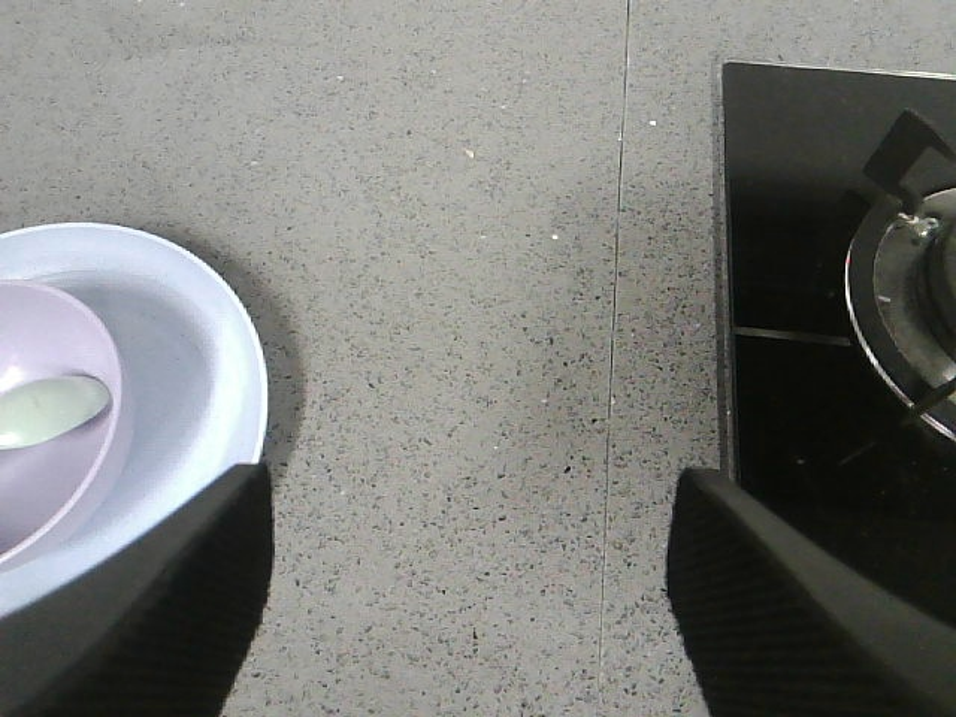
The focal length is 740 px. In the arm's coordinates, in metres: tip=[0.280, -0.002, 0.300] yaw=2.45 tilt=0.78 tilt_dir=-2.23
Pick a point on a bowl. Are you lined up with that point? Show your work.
Bowl: pixel (54, 481)
Going straight down, the gripper lands at: (483, 606)
Gap right in the picture ≈ -0.201 m
Gap up in the picture ≈ 0.053 m
Picture right, in the arm's axes = (cos(yaw), sin(yaw)) = (cos(2.45), sin(2.45)) = (-0.770, 0.638)
Picture up, in the arm's axes = (-sin(yaw), cos(yaw)) = (-0.638, -0.770)
Move = gap right · picture right + gap up · picture up = -0.201 · (-0.770, 0.638) + 0.053 · (-0.638, -0.770) = (0.121, -0.169) m
Target = tip + move = (0.280, -0.002) + (0.121, -0.169) = (0.401, -0.171) m
Distance to move = √(0.121² + (-0.169)²) = 0.208 m
Lined up (within 0.02 m)? 0.208 ≥ 0.02, so no
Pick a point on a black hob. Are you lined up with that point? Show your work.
Black hob: pixel (864, 484)
Going straight down, the gripper lands at: (483, 606)
Gap right in the picture ≈ 0.179 m
Gap up in the picture ≈ 0.057 m
Picture right, in the arm's axes = (cos(yaw), sin(yaw)) = (cos(2.45), sin(2.45)) = (-0.770, 0.638)
Picture up, in the arm's axes = (-sin(yaw), cos(yaw)) = (-0.638, -0.770)
Move = gap right · picture right + gap up · picture up = 0.179 · (-0.770, 0.638) + 0.057 · (-0.638, -0.770) = (-0.174, 0.070) m
Target = tip + move = (0.280, -0.002) + (-0.174, 0.070) = (0.106, 0.068) m
Distance to move = √((-0.174)² + 0.070²) = 0.188 m
Lined up (within 0.02 m)? 0.188 ≥ 0.02, so no
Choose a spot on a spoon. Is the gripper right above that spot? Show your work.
Spoon: pixel (41, 410)
Going straight down, the gripper lands at: (483, 606)
Gap right in the picture ≈ -0.201 m
Gap up in the picture ≈ 0.080 m
Picture right, in the arm's axes = (cos(yaw), sin(yaw)) = (cos(2.45), sin(2.45)) = (-0.770, 0.638)
Picture up, in the arm's axes = (-sin(yaw), cos(yaw)) = (-0.638, -0.770)
Move = gap right · picture right + gap up · picture up = -0.201 · (-0.770, 0.638) + 0.080 · (-0.638, -0.770) = (0.104, -0.190) m
Target = tip + move = (0.280, -0.002) + (0.104, -0.190) = (0.384, -0.192) m
Distance to move = √(0.104² + (-0.190)²) = 0.217 m
Lined up (within 0.02 m)? 0.217 ≥ 0.02, so no
